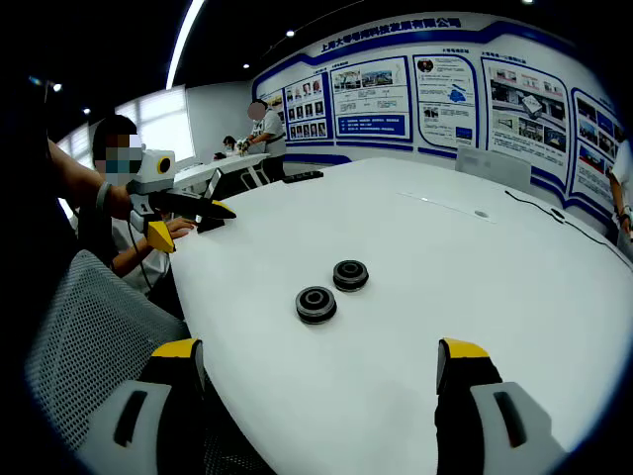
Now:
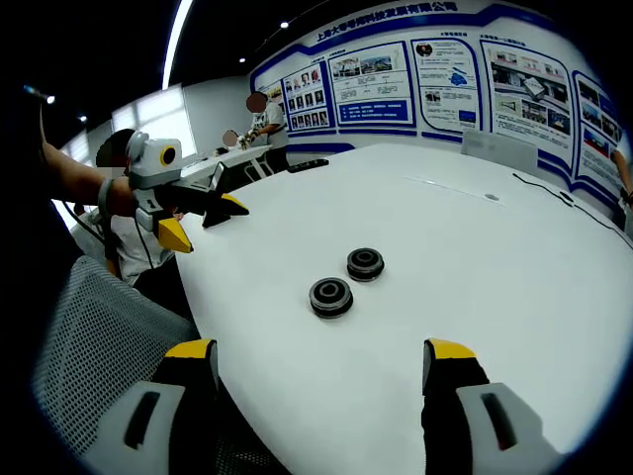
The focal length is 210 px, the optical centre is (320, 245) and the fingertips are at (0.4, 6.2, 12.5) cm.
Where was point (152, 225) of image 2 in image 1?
[143, 226]
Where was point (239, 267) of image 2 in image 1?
[230, 272]
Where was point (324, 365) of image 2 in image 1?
[307, 368]
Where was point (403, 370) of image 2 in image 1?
[391, 375]
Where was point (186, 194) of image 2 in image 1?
[178, 200]
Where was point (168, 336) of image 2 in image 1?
[161, 334]
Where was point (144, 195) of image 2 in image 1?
[139, 199]
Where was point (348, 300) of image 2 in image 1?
[331, 308]
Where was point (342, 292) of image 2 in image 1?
[326, 300]
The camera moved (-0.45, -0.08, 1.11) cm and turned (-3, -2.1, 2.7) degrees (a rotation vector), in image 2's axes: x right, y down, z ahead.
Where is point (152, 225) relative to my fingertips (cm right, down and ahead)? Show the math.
Same point in image 1: (143, 226)
Lens distortion: too large to triangulate
Depth: about 16.7 cm
Right of the camera: about -17.5 cm
Down from the camera: about -2.1 cm
From the fingertips = (right, down, depth) - fingertips = (-17.5, -2.1, 16.7) - (0.4, 6.2, 12.5) = (-17.9, -8.3, 4.2) cm
Is that point where the fingertips would close? no
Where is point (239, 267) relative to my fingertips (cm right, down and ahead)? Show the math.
Same point in image 1: (230, 272)
Lens distortion: small
Corrected for the turn = (230, 272) rotated by (3, 2.1, -2.7) degrees = (241, 265)
Parallax in x = 241 - 239 = 2 px, too small to triangulate
Depth: about 29.1 cm
Right of the camera: about -11.8 cm
Down from the camera: about 3.3 cm
From the fingertips = (right, down, depth) - fingertips = (-11.8, 3.3, 29.1) - (0.4, 6.2, 12.5) = (-12.2, -2.9, 16.6) cm
Is that point where the fingertips would close? no
